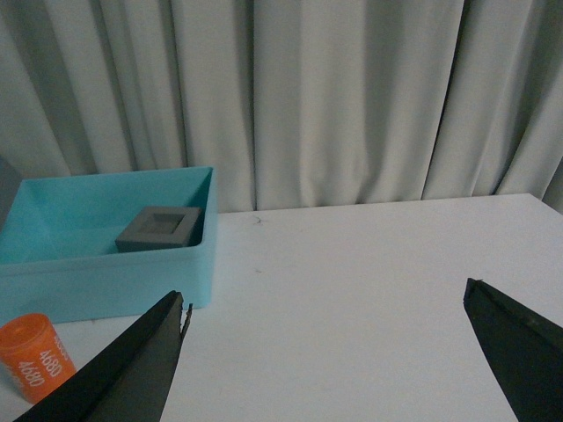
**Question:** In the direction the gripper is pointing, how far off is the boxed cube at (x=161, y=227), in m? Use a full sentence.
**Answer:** For the fingertips to be even with the boxed cube at (x=161, y=227), the arm must advance 0.332 m.

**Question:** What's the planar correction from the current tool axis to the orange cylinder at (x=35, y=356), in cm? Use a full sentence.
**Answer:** The alignment correction needed for the orange cylinder at (x=35, y=356) in the gripper's own frame is 23.3 cm to the left and 20.0 cm down.

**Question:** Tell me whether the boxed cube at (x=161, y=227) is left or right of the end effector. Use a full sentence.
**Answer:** Relative to the gripper, the boxed cube at (x=161, y=227) is on the left.

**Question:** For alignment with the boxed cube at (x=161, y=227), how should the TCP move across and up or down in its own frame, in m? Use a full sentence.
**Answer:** To line the gripper up with the boxed cube at (x=161, y=227) in its own frame, it should move 0.175 m to the left and 0.186 m down.

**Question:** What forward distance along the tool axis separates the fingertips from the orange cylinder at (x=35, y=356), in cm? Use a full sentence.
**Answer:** In the gripper's forward direction, the gap from the tips to the orange cylinder at (x=35, y=356) measures 13.2 cm.

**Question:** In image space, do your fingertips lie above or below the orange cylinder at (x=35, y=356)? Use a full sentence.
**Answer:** In the 2D image, the fingertips are above the orange cylinder at (x=35, y=356).

